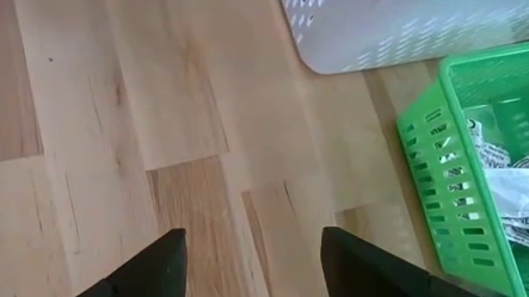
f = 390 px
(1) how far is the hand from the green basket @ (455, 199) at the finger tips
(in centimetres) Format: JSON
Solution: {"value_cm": 12.0}
